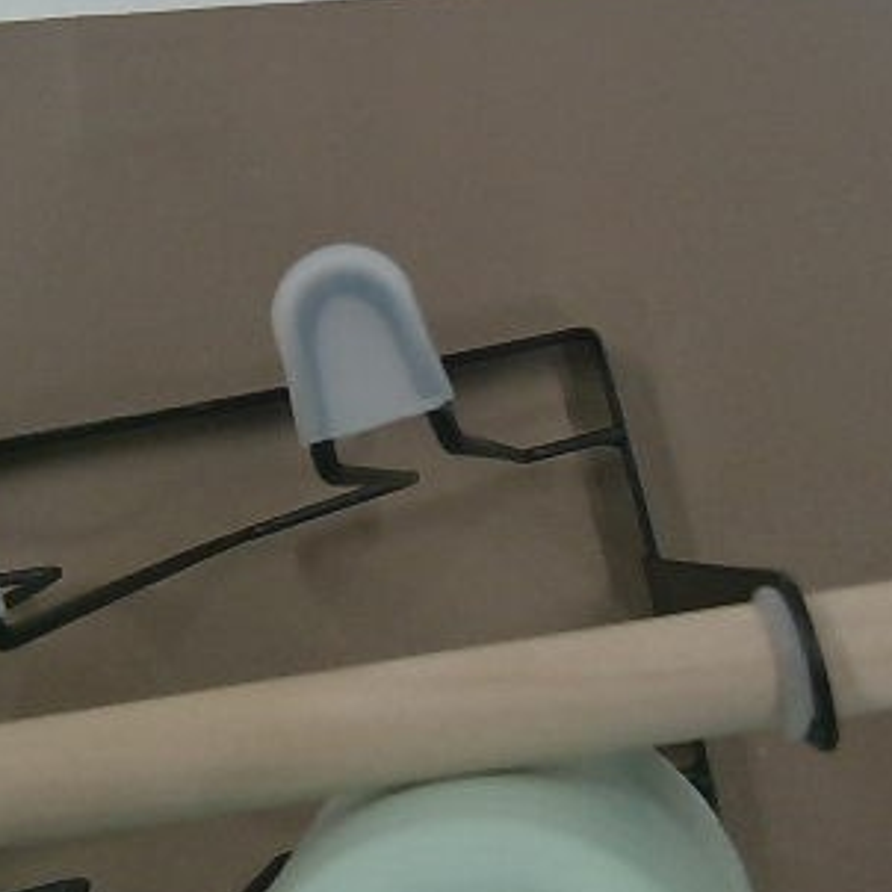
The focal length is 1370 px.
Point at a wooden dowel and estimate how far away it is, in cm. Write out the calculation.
Position in the image: (184, 754)
Endpoints: (100, 709), (118, 829)
Size in the image = √((118 − 100)² + (829 − 709)²) = 121 px
True size ≈ 1.3 cm
Distance from the camera = focal length × true size / size in the image = 1370 × 1.3 / 121 = 14.7 cm
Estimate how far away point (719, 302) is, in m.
0.34
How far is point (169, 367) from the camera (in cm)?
34.4
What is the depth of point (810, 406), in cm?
33.0
